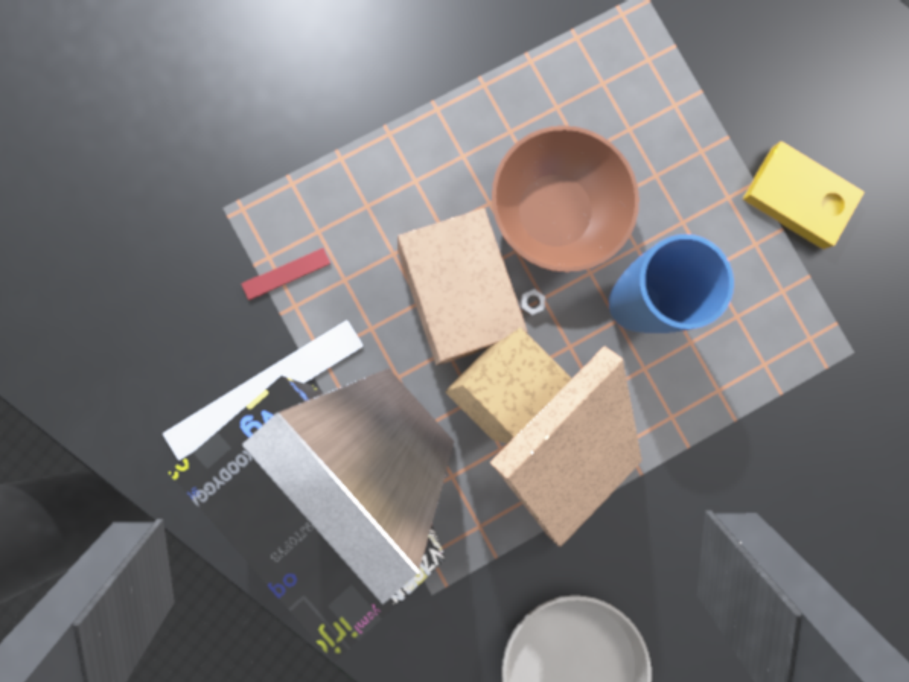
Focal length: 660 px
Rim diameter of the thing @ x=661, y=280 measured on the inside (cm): 5.3
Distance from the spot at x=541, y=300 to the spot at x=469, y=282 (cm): 6.5
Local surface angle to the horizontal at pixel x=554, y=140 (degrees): 63
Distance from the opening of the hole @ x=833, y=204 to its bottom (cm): 0.5
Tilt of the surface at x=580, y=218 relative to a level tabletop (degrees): 0
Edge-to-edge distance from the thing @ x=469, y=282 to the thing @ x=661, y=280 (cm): 6.6
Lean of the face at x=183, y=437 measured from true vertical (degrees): 90
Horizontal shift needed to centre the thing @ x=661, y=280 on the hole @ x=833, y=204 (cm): 16.5
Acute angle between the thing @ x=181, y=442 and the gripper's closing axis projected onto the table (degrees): 31
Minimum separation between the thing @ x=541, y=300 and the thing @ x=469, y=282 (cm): 1.0
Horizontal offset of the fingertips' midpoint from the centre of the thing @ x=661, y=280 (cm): 20.5
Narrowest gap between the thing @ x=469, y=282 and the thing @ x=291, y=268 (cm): 5.0
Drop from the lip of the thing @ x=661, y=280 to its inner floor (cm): 8.4
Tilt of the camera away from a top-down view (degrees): 8
